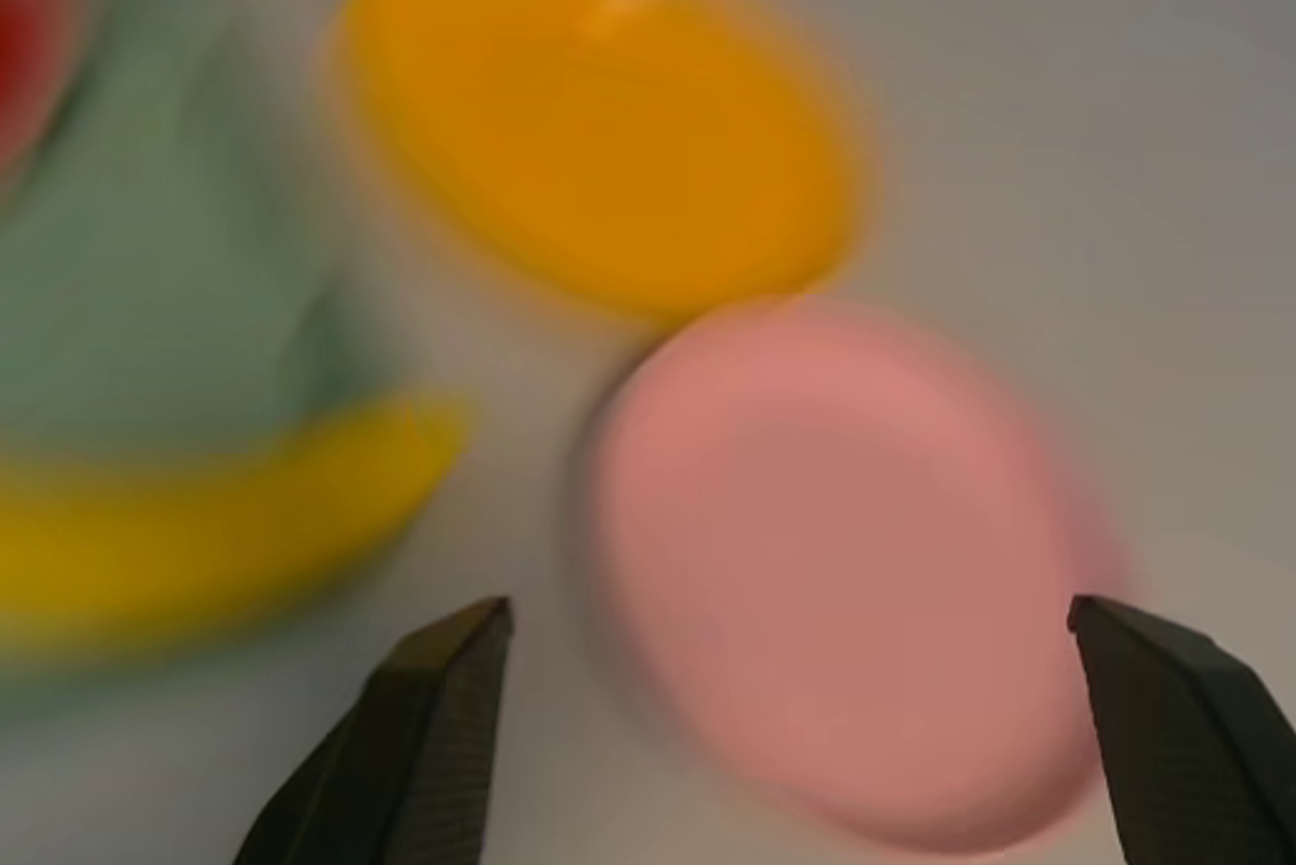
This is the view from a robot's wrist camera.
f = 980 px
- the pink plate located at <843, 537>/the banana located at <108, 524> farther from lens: the pink plate
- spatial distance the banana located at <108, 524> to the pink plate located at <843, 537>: 210mm
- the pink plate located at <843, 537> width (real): 189mm
